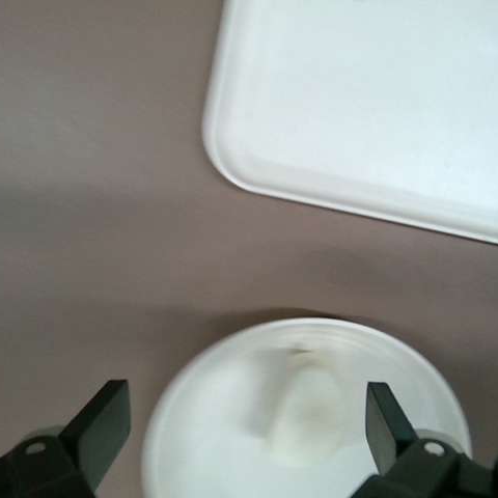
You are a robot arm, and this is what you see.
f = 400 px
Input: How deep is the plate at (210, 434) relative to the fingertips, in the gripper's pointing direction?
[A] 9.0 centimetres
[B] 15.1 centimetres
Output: [A]
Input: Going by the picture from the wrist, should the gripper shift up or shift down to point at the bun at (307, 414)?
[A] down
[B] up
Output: [A]
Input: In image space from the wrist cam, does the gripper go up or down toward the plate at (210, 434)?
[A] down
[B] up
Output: [A]
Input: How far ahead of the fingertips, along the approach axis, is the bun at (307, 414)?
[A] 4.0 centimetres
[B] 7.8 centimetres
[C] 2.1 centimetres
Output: [B]
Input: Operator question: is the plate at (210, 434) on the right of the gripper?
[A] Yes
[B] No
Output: [B]
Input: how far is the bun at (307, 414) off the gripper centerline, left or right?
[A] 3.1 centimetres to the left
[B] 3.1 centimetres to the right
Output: [B]
